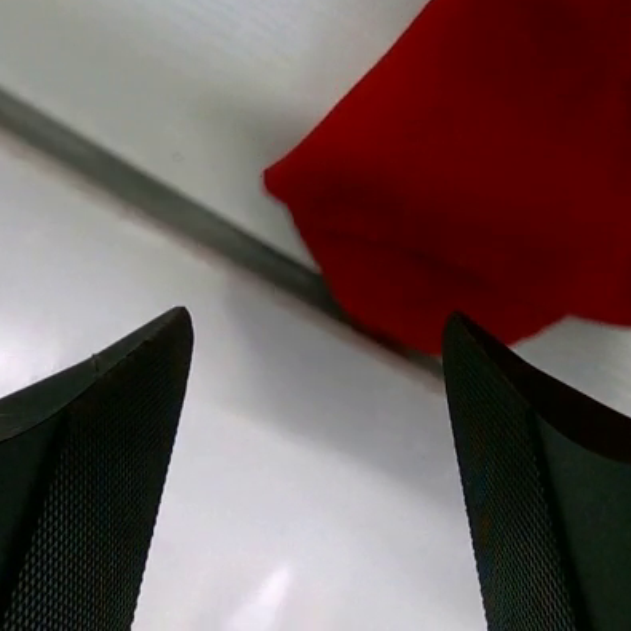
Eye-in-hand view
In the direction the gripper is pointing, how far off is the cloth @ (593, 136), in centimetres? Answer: 2.4
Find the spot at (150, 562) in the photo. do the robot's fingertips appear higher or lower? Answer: Higher.
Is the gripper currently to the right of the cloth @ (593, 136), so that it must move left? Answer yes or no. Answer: No.
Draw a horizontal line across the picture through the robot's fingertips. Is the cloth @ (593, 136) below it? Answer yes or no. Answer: No.
